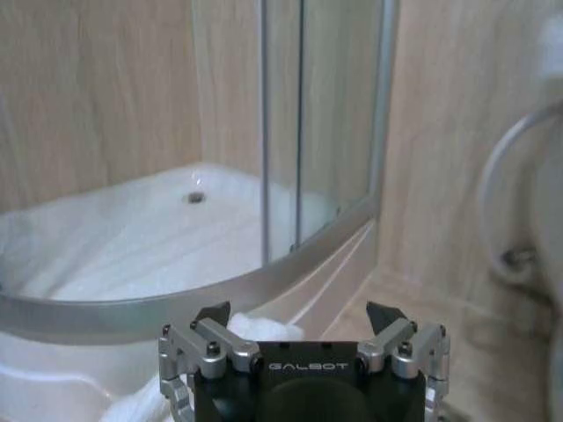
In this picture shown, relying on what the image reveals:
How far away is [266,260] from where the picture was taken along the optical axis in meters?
0.548

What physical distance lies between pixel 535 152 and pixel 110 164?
117.0 cm

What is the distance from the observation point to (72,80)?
2.748 feet

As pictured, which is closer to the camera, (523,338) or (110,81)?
(523,338)

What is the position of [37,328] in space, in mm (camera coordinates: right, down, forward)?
(-375, 126, 436)

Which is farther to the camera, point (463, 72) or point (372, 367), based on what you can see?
point (463, 72)

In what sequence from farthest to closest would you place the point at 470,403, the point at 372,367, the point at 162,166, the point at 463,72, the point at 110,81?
1. the point at 162,166
2. the point at 110,81
3. the point at 463,72
4. the point at 470,403
5. the point at 372,367

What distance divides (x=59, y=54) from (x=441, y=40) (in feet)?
3.330

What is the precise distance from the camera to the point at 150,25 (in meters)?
0.986

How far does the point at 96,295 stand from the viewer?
1.990ft

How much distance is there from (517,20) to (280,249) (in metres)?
0.606

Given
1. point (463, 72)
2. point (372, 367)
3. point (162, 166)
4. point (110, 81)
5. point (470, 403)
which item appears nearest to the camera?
point (372, 367)

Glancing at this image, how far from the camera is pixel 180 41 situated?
3.531 ft

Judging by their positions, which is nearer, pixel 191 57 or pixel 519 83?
pixel 519 83

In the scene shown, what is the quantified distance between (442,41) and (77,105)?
3.302 ft

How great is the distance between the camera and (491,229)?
0.714 meters

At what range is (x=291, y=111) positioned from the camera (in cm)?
51.0

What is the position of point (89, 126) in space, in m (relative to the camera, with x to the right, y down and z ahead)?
(-0.603, -0.211, 0.885)

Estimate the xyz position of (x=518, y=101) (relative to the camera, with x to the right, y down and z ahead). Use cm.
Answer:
(50.8, -18.9, 62.6)

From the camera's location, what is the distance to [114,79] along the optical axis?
924 millimetres

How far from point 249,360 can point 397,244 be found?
2.708 feet

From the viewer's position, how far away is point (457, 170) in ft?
2.398

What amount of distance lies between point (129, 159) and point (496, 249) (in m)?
1.123
